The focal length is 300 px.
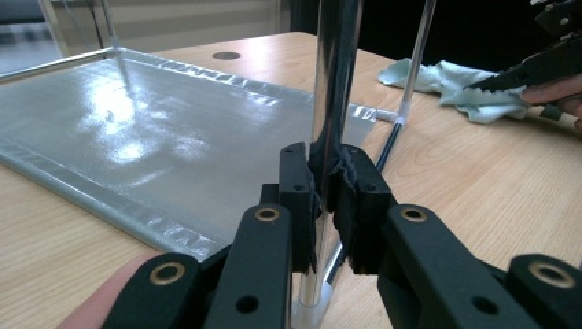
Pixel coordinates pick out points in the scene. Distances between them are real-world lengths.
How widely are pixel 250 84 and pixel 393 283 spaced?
1.245 feet

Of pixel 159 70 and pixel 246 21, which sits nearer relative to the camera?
pixel 159 70

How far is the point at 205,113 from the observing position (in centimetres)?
34.0

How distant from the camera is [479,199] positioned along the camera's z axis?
241 mm

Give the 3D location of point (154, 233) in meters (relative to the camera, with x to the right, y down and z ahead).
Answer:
(-0.091, 0.046, 0.197)

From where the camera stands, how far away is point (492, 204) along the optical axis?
236 mm

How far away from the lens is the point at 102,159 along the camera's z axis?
0.850 feet

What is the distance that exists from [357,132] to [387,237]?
10.11 inches

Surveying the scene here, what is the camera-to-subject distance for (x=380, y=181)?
8.3 centimetres

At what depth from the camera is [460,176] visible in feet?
0.87

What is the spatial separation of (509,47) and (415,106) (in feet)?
1.85

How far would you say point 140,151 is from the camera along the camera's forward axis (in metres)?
0.27

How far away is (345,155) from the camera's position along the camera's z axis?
3.85 inches

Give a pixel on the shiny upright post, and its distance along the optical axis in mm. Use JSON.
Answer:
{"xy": [332, 82], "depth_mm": 78}

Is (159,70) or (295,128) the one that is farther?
(159,70)

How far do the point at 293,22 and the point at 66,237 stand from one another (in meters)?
1.62

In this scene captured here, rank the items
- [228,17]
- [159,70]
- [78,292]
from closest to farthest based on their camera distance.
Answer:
1. [78,292]
2. [159,70]
3. [228,17]

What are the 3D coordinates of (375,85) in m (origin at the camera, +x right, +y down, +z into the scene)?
(0.124, -0.116, 0.437)
